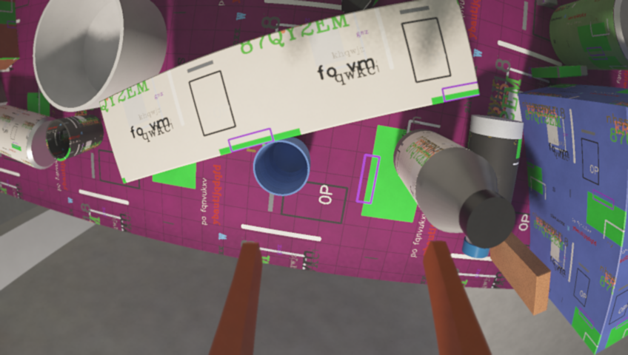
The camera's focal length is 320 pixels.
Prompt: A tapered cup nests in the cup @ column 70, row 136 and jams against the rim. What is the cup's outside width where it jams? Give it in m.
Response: 0.04

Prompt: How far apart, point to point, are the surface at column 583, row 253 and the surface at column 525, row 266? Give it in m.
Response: 0.06

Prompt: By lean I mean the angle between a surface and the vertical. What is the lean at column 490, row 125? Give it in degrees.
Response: 49

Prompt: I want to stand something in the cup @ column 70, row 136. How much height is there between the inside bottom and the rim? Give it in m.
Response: 0.05

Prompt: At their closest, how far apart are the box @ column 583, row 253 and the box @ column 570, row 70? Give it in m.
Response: 0.01

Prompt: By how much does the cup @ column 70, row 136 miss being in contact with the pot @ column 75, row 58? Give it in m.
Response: 0.02

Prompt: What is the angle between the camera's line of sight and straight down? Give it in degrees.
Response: 16

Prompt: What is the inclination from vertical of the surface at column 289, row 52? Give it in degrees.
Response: 90

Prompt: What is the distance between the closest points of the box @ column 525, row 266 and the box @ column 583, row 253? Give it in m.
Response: 0.04

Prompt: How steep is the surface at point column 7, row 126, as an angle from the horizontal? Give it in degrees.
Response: 30

